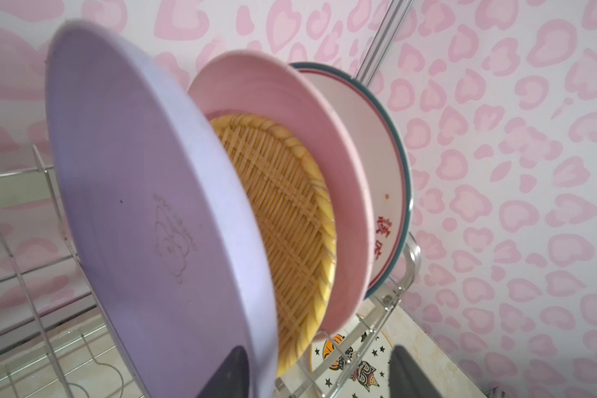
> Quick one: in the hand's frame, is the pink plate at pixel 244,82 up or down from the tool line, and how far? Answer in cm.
7.4 cm up
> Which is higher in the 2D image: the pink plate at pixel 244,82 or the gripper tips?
the pink plate at pixel 244,82
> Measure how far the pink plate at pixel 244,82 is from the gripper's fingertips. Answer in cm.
16.0 cm
